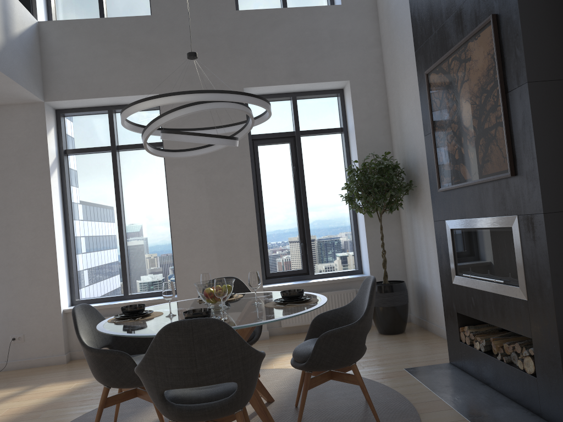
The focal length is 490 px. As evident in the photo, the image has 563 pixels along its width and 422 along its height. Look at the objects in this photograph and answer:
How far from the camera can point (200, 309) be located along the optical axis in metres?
2.83

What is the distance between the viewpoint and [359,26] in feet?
19.7

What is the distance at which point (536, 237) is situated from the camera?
9.05 ft

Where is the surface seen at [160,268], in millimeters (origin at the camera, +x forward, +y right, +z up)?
(6106, -1511, -726)

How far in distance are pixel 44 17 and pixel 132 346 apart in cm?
448

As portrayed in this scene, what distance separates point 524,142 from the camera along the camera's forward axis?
2.79 meters

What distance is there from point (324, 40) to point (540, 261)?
4.11 m

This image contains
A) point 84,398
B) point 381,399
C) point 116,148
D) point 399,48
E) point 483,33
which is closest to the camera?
point 483,33

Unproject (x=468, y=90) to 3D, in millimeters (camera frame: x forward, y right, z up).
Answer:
(3338, 1278, 826)

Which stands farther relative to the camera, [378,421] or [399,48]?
[399,48]

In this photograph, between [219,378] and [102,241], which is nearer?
[219,378]

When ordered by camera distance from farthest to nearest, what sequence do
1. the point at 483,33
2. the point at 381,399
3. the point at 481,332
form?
the point at 481,332, the point at 381,399, the point at 483,33

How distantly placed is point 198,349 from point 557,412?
2045 millimetres

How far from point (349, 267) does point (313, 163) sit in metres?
1.43

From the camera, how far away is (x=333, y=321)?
11.4 feet

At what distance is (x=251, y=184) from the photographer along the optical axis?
5.80 meters

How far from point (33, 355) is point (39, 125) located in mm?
2613

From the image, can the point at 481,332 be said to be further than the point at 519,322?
Yes

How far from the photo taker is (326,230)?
6.32 m

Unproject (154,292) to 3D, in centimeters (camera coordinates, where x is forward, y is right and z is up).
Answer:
(596, -155, -100)

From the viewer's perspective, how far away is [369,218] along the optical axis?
5.91m

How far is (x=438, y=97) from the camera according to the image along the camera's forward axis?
12.5 ft

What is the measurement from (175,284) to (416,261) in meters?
2.89
